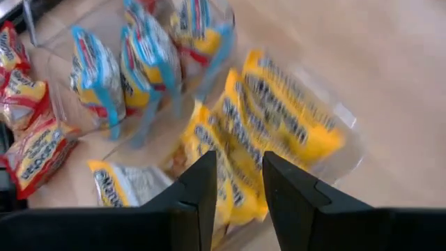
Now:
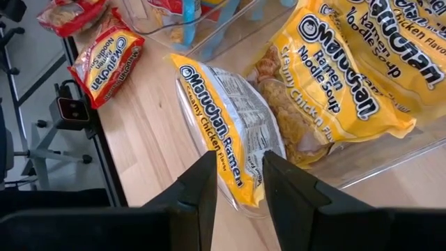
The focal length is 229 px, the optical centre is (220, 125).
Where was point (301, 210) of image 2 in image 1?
on the gripper
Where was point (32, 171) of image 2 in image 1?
out of view
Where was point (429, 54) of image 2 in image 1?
hidden
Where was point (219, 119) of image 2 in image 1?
hidden
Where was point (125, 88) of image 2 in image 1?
[59, 176]
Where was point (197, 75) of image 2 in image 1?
[108, 178]
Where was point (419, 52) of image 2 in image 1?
hidden
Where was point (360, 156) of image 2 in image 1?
[261, 229]
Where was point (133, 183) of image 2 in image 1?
out of view
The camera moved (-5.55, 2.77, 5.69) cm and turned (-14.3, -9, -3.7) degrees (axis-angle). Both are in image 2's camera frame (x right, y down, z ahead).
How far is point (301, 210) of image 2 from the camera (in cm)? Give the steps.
Match in image 1: it moves with the camera, so can't triangulate
Depth by eye ≈ 6.9 cm
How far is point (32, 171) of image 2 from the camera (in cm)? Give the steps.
Match in image 1: out of view, so can't triangulate
Depth by eye ≈ 169.9 cm
